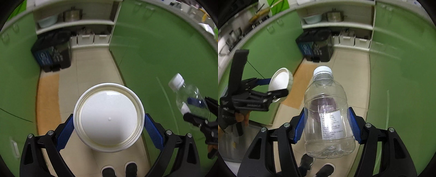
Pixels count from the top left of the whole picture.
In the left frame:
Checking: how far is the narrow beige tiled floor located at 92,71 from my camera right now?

88.0 cm

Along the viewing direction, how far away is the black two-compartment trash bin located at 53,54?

59.1 cm

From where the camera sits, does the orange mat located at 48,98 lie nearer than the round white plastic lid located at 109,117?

No

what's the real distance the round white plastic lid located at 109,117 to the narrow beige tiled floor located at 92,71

83.5 cm

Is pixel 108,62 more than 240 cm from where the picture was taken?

No

